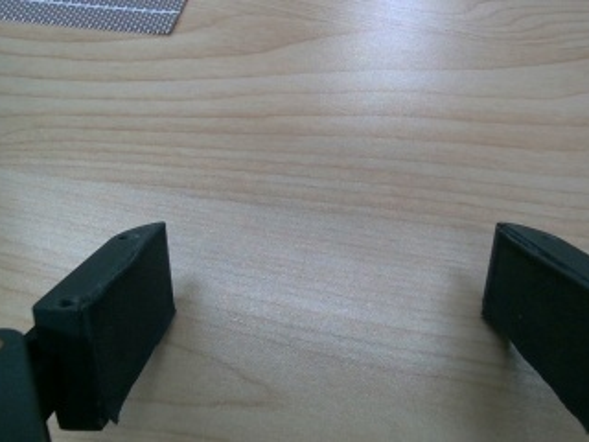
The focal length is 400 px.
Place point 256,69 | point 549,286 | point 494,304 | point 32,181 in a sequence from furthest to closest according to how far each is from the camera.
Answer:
point 256,69 > point 32,181 > point 494,304 > point 549,286

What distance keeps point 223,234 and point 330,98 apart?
0.199 ft

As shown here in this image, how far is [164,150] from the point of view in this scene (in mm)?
126

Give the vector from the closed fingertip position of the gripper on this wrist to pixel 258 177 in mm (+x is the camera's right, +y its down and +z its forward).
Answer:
(-20, -19, 8)

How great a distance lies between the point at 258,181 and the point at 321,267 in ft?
0.108

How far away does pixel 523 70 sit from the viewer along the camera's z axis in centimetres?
14.2

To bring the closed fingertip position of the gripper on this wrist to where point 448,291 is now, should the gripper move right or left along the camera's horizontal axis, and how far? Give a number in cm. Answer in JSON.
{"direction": "right", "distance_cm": 3.0}

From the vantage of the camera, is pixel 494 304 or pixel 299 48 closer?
pixel 494 304

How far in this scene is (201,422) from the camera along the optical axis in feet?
0.293

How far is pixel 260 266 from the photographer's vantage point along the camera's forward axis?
0.107 meters

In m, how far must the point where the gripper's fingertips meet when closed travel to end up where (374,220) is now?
0.015

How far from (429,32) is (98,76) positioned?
0.124 meters

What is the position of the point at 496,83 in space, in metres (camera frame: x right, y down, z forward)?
(0.071, -0.048, 0.139)

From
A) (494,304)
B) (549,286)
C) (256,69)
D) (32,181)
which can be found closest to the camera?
(549,286)

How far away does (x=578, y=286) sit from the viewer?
0.205 ft

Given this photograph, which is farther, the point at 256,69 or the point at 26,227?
the point at 256,69

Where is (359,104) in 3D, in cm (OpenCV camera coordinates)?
(2.2, -3.9, 13.5)

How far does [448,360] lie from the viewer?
9.5 cm

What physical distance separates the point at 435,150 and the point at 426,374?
6.8 cm

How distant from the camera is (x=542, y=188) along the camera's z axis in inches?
4.63

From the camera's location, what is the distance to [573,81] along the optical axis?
0.456 feet

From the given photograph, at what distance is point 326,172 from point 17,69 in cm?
12.0

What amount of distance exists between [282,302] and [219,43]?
103mm

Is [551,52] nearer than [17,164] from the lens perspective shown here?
No

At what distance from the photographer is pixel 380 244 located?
11.0 cm

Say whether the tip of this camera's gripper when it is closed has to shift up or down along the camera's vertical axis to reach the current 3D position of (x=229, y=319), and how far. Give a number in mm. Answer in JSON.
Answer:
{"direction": "down", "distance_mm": 18}

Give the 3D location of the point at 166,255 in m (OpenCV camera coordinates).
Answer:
(-0.028, 0.007, 0.088)
